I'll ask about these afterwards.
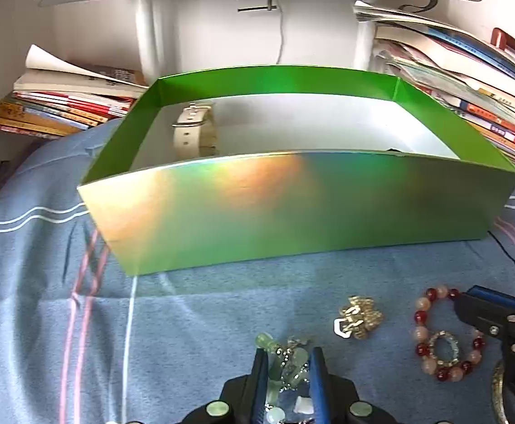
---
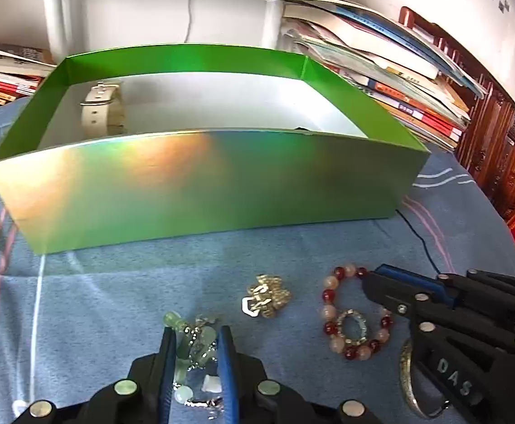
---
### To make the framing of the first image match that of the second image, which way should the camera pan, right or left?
right

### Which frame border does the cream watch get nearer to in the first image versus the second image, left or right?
right

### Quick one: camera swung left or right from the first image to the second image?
right

